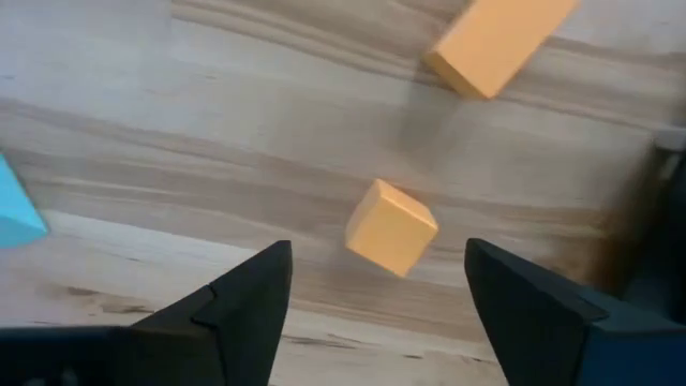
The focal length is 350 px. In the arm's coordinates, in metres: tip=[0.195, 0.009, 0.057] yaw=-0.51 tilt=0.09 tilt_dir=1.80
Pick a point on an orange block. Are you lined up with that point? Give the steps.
Orange block: pixel (391, 229)
Spot straight below the gripper: (381, 207)
Error right in the picture ~ 0.005 m
Error up in the picture ~ -0.010 m
Picture right, in the arm's axes = (cos(yaw), sin(yaw)) = (cos(-0.51), sin(-0.51)) = (0.873, -0.488)
Picture up, in the arm's axes = (-sin(yaw), cos(yaw)) = (0.488, 0.873)
Move = error right * picture right + error up * picture up = 0.005 * (0.873, -0.488) + (-0.010) * (0.488, 0.873) = (-0.001, -0.011) m
New position = tip + move = (0.195, 0.009) + (-0.001, -0.011) = (0.194, -0.002) m
Length of the move = sqrt((-0.001)**2 + (-0.011)**2) = 0.011 m
Lined up (within 0.02 m)? 0.011 < 0.02, so yes
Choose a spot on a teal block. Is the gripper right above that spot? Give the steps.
Teal block: pixel (23, 225)
Spot straight below the gripper: (381, 207)
Error right in the picture ~ -0.181 m
Error up in the picture ~ -0.018 m
Picture right, in the arm's axes = (cos(yaw), sin(yaw)) = (cos(-0.51), sin(-0.51)) = (0.873, -0.488)
Picture up, in the arm's axes = (-sin(yaw), cos(yaw)) = (0.488, 0.873)
Move = error right * picture right + error up * picture up = -0.181 * (0.873, -0.488) + (-0.018) * (0.488, 0.873) = (-0.167, 0.073) m
New position = tip + move = (0.195, 0.009) + (-0.167, 0.073) = (0.028, 0.082) m
Length of the move = sqrt((-0.167)**2 + 0.073**2) = 0.182 m
Lined up (within 0.02 m)? 0.182 >= 0.02, so no
